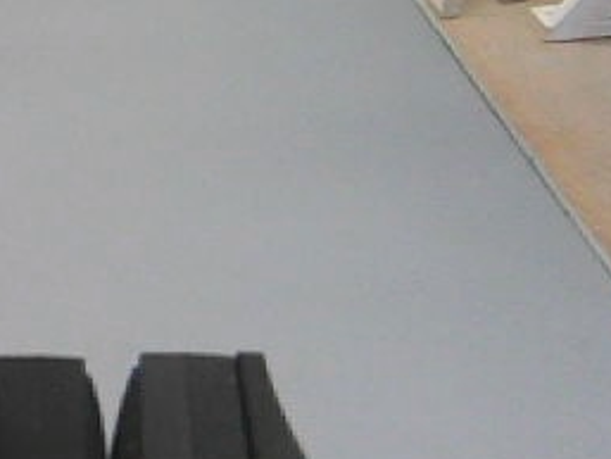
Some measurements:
I want to know how far point 191,246 is from point 115,376. Use feet. Round it.
roughly 1 ft

In terms of distance to the camera, which is greater: point 307,293 or point 70,72?
point 70,72

Camera-to-point 191,246 range, in feet? Round it.
roughly 5 ft

Estimate how far from the lens point 91,155 is. Use feet. Round it.
roughly 6 ft

what is distance of point 115,376 to the camera
Use feet. Round it.
roughly 5 ft

Please tell me the depth of point 293,350 as seen from the camera. Use feet. Round it.
roughly 5 ft

Are the camera and point 224,39 separated by more than 5 ft?
yes

